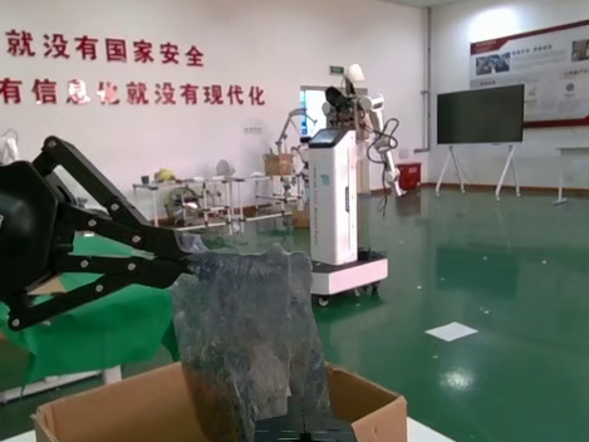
**Question:** Could you check if the brown box at (x=118, y=428) is closer to the camera than 1 m?
**Answer:** yep

**Question:** Could you check if the spot at pixel (x=432, y=136) is closer to the camera than 20 m?
**Answer:** yep

**Question:** Could you check if the spot at pixel (x=382, y=295) is closer to the camera than 6 m?
**Answer:** yep

**Question:** Could you check if the spot at pixel (x=103, y=70) is closer to the camera than 9 m?
**Answer:** yep

**Question:** Could you check if the spot at pixel (x=510, y=117) is closer to the camera than 3 m?
**Answer:** nope

